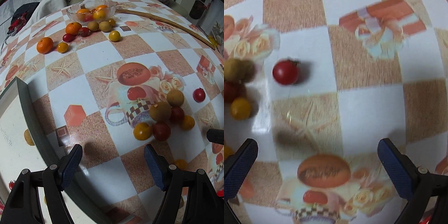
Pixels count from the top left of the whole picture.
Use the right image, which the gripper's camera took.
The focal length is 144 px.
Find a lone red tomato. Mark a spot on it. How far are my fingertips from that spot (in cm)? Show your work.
Where the fingertips would meet: at (318, 138), depth ≈ 12.9 cm
Lone red tomato: at (285, 72), depth ≈ 11.1 cm
Ahead = object depth - fingertip depth = 11.1 - 12.9 = -1.8 cm
Right of the fingertips ≈ -2.6 cm
Down from the fingertips ≈ -5.7 cm
Straight-line distance = √(ahead² + right² + down²) = √((-1.8)² + (-2.6)² + (-5.7)²) = 6.5 cm
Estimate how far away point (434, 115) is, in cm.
12.0
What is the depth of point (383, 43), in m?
0.12
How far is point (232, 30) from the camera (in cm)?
13.3
